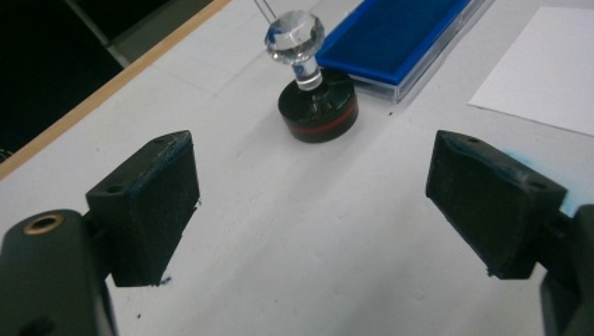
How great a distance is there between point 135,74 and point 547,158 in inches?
17.97

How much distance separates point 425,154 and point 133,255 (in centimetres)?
15.6

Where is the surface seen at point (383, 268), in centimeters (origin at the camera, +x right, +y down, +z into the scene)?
(4.1, 4.8, 14.6)

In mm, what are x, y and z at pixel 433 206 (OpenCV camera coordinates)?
(70, 20, 156)

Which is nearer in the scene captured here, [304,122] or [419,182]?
[419,182]

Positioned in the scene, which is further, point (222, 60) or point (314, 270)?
point (222, 60)

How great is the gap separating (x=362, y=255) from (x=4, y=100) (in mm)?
1709

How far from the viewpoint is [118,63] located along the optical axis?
145.6 cm

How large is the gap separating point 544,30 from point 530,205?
202mm

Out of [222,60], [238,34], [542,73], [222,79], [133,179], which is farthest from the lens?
[238,34]

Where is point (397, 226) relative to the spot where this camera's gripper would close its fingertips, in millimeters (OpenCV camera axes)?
(47, 34, 48)

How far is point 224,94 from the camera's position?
0.281 m

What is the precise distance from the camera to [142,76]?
36.4 centimetres

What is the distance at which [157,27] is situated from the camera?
1507mm

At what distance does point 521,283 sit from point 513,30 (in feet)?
0.582

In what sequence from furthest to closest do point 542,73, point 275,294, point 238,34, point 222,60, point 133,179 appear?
1. point 238,34
2. point 222,60
3. point 542,73
4. point 275,294
5. point 133,179

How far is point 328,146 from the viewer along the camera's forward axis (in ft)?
0.664

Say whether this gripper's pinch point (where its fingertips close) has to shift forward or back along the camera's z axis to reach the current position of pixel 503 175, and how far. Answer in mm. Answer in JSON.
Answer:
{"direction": "back", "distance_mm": 34}

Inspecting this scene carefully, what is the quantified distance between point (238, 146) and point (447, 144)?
165mm

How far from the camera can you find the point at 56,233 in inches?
2.39

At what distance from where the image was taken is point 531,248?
72 mm

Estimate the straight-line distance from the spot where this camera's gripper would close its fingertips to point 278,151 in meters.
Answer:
0.109

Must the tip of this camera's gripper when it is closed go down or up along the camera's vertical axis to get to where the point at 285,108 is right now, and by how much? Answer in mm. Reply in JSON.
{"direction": "up", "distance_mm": 36}

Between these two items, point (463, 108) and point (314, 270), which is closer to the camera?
point (314, 270)

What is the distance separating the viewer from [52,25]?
1248 mm

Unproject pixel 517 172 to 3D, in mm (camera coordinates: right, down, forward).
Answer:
(53, 1, 73)

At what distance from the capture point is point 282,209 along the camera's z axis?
0.185 metres
